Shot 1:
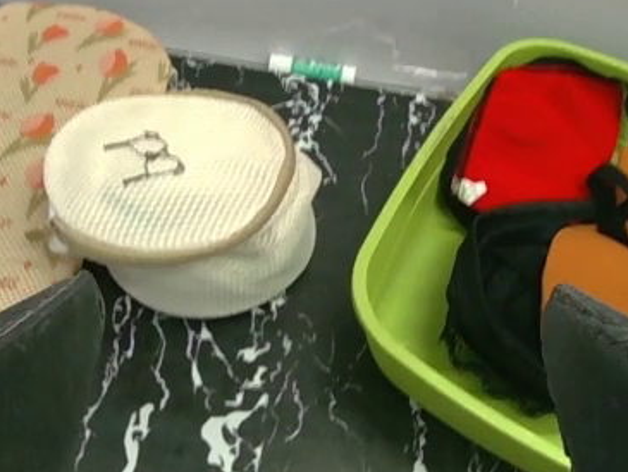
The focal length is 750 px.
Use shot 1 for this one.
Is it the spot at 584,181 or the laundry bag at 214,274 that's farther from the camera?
The spot at 584,181.

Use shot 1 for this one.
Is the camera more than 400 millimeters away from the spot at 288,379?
Yes.

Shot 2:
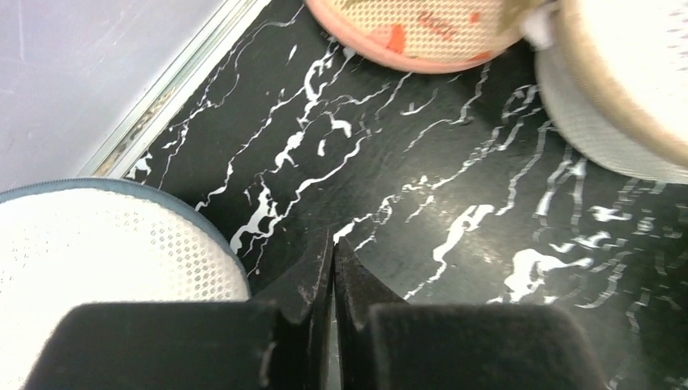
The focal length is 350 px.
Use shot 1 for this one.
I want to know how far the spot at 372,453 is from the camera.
475 millimeters.

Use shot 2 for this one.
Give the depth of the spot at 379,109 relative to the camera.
240 millimeters.

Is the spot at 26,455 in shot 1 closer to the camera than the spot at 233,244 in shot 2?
Yes.

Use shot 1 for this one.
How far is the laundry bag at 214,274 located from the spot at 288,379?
91 millimeters.

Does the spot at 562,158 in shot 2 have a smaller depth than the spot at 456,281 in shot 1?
Yes.

